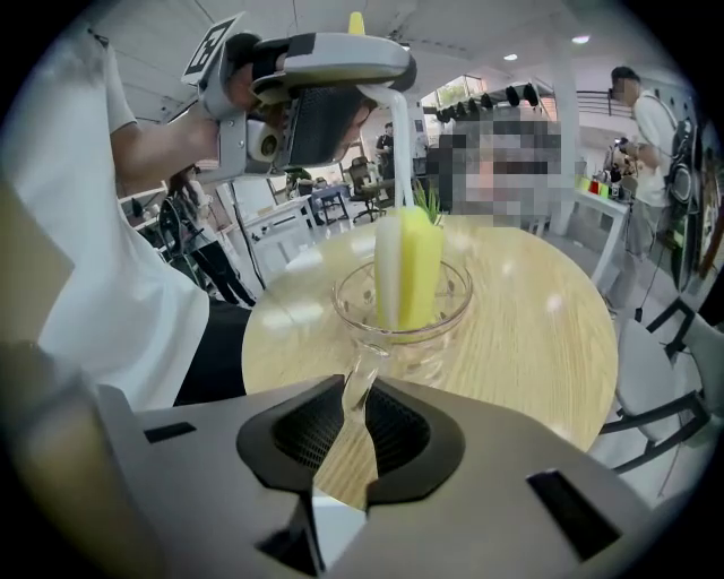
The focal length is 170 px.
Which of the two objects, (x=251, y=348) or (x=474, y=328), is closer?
(x=474, y=328)

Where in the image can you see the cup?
[404, 329]

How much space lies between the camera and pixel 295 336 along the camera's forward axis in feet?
0.663

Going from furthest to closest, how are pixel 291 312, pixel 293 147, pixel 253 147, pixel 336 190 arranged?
pixel 336 190 → pixel 291 312 → pixel 293 147 → pixel 253 147

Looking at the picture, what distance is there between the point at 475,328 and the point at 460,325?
1.6 cm

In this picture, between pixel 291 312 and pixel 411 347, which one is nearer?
pixel 411 347

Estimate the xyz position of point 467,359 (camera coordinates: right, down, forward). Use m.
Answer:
(0.099, 0.062, 0.136)

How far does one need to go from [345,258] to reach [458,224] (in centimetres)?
29.4

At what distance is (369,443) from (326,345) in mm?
107

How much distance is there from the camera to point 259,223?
1245mm

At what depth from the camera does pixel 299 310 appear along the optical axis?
240 mm

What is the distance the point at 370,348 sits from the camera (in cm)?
16.8

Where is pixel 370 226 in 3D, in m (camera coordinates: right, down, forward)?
(0.030, -0.184, 0.470)

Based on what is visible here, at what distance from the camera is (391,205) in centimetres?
248.8

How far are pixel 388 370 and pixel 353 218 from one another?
3.437 metres

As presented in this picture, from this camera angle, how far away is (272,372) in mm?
166

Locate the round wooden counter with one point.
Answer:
(532,329)

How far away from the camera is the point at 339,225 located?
127.24 inches

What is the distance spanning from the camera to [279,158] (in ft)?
0.408
